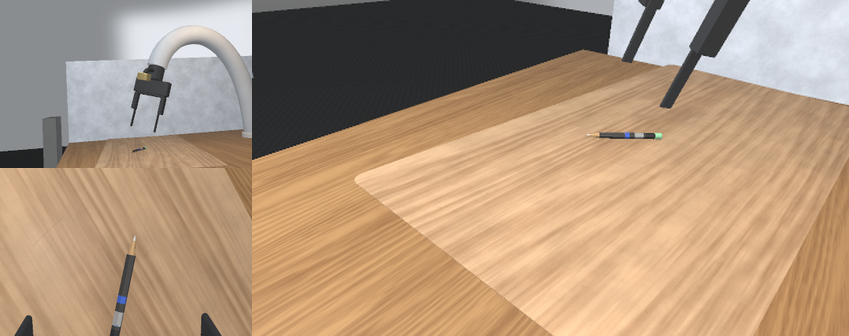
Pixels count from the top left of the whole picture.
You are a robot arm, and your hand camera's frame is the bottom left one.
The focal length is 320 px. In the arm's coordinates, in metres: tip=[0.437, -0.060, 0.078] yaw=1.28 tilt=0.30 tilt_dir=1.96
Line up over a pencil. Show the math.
Pencil: at (121, 301)
Going straight down, the gripper lands at: (92, 296)
Error right in the image ≈ 0.021 m
Error up in the image ≈ -0.003 m
Image right, in the arm's axes = (cos(yaw), sin(yaw)) = (cos(1.28), sin(1.28)) = (0.287, 0.958)
Image up, in the arm's axes = (-sin(yaw), cos(yaw)) = (-0.958, 0.287)
Move = error right × image right + error up × image up = 0.021 × (0.287, 0.958) + (-0.003) × (-0.958, 0.287) = (0.009, 0.019) m
Goal = tip + move = (0.437, -0.060) + (0.009, 0.019) = (0.446, -0.041) m
Distance to move = √(0.009² + 0.019²) = 0.021 m
Lined up before moving (within 0.02 m)? 0.021 ≥ 0.02, so no
